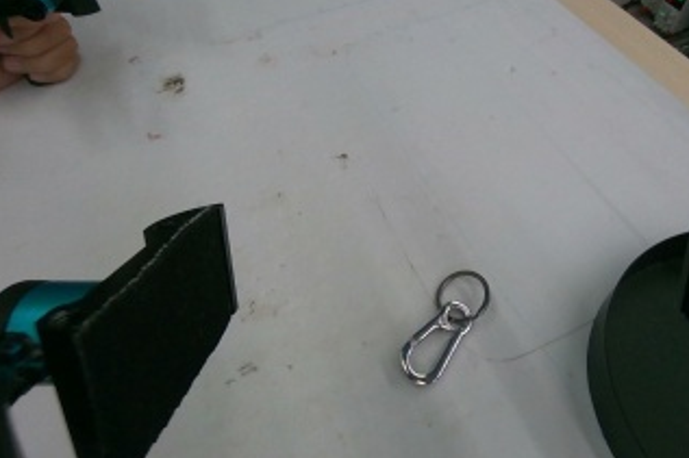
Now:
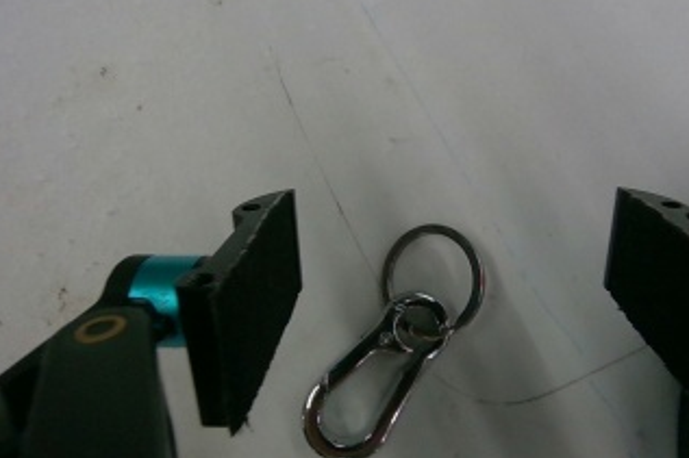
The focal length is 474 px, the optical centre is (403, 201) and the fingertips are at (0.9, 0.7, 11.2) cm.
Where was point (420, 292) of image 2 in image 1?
[456, 301]
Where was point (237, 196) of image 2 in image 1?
[356, 258]
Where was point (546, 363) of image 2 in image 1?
[520, 341]
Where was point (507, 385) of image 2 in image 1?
[501, 351]
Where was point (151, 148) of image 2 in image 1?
[306, 233]
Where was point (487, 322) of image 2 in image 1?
[490, 321]
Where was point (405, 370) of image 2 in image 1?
[450, 339]
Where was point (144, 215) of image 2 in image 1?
[302, 267]
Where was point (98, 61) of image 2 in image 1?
[276, 189]
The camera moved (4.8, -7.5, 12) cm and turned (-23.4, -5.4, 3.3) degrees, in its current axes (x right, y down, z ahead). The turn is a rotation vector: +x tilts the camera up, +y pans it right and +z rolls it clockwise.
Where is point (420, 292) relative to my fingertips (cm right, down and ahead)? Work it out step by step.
In image 1: (456, 301)
Lens distortion: small
Without the rotation = (456, 301) rotated by (23.4, 5.4, -3.3) degrees = (503, 100)
Shift in y = 100 − 292 = -192 px
Pixels from centre = 100 − 201 = -101 px
Depth = (focal length × move down − pixels from centre × move ahead) / shift = (474 × (-7.5) − (-101) × 12) / (-192) = (-3555 − (-1212)) / (-192) = -2343 / (-192) = 12.2 cm
Right of the camera = (x − centre x) × depth / focal length = (420 − 403) × 12.2 / 474 = 0.4 cm
Down from the camera = (y − centre y) × depth / focal length = (292 − 201) × 12.2 / 474 = 2.3 cm
From the fingertips = (right, down, depth) − fingertips = (0.4, 2.3, 12.2) − (0.9, 0.7, 11.2) = (-0.5, 1.6, 1.0) cm
Between the fingers? no
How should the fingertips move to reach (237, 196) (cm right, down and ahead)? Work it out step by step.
In image 1: (356, 258)
Lens distortion: small
Without the rotation = (356, 258) rotated by (23.4, 5.4, -3.3) degrees = (398, 62)
Shift in x = 398 − 237 = 161 px
Pixels from centre = 398 − 403 = -5 px
Depth = (focal length × move right − pixels from centre × move ahead) / shift = (474 × 4.8 − (-5) × 12) / 161 = (2275.2 − (-60)) / 161 = 2335.2 / 161 = 14.5 cm
Right of the camera = (x − centre x) × depth / focal length = (237 − 403) × 14.5 / 474 = -5.1 cm
Down from the camera = (y − centre y) × depth / focal length = (196 − 201) × 14.5 / 474 = -0.2 cm
From the fingertips = (right, down, depth) − fingertips = (-5.1, -0.2, 14.5) − (0.9, 0.7, 11.2) = (-6.0, -0.9, 3.3) cm
Between the fingers? no
